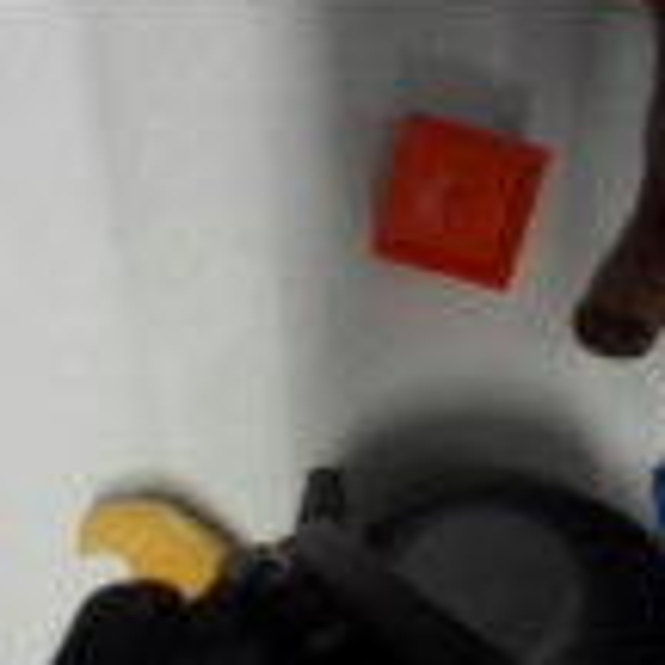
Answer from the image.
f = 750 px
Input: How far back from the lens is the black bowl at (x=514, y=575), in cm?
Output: about 36 centimetres
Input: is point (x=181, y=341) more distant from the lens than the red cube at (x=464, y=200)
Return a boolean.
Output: true
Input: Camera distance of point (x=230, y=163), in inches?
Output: about 13 inches
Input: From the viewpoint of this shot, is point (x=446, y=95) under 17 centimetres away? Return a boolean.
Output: false
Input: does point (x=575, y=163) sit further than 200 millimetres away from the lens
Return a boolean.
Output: true
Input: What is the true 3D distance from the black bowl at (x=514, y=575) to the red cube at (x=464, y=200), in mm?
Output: about 191 millimetres
